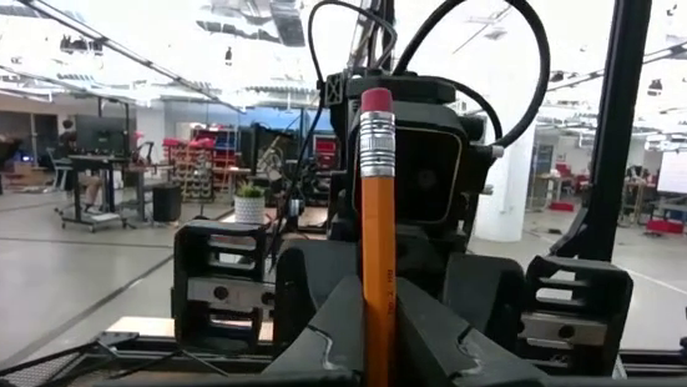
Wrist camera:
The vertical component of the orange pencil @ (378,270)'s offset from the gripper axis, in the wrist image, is 1.5 cm up.
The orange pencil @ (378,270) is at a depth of 9.1 cm.
